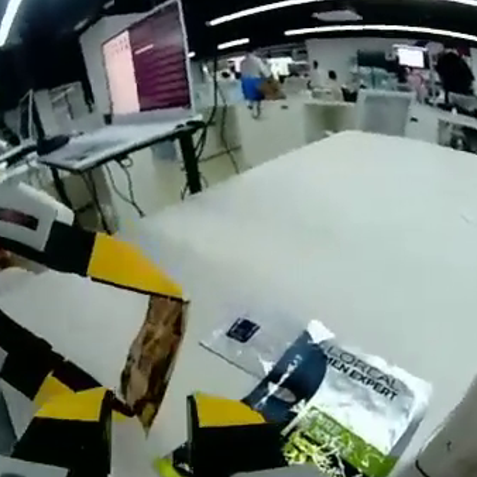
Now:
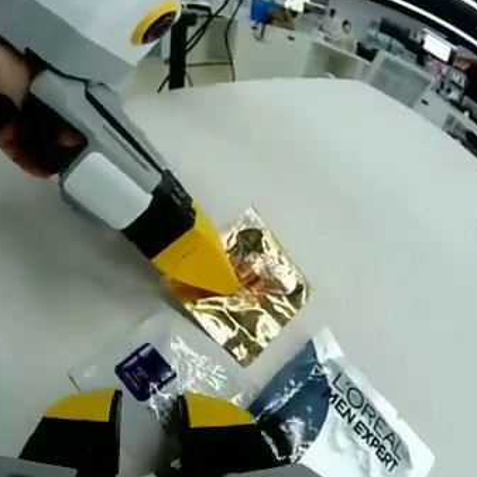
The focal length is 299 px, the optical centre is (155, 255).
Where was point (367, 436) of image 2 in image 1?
[362, 378]
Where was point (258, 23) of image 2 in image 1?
[253, 101]
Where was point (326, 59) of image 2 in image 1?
[320, 115]
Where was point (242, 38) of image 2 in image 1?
[242, 121]
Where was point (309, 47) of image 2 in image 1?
[302, 109]
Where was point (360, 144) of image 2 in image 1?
[344, 193]
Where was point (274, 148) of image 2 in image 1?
[273, 222]
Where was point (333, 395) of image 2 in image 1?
[329, 359]
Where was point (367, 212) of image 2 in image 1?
[348, 244]
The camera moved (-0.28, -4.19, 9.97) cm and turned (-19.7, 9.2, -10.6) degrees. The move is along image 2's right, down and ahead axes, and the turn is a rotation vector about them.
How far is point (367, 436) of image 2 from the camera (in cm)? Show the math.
Same point in image 1: (362, 378)
Lens distortion: too large to triangulate
Depth ≈ 9.7 cm
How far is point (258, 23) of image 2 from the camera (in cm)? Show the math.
Same point in image 1: (253, 101)
Lens distortion: too large to triangulate
Depth ≈ 191.5 cm
